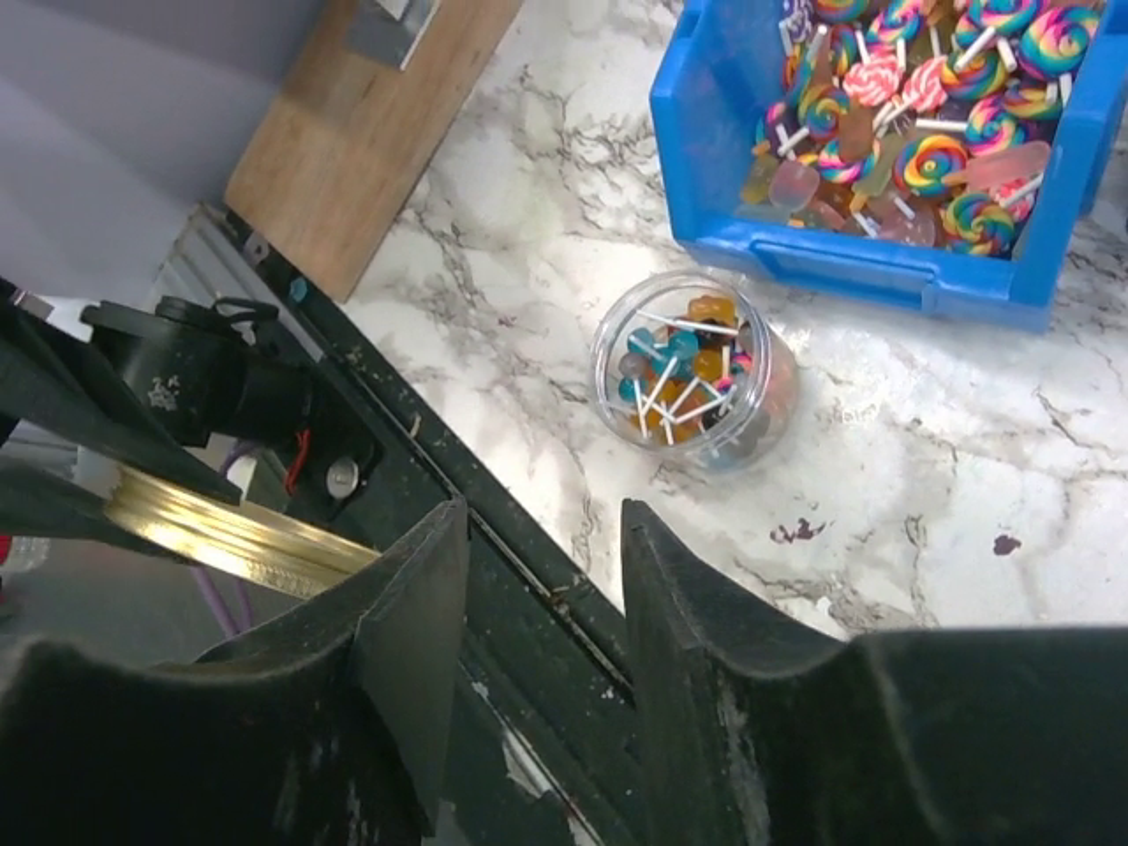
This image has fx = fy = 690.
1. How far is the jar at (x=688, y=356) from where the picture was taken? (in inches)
12.6
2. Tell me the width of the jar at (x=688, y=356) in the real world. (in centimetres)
8.2
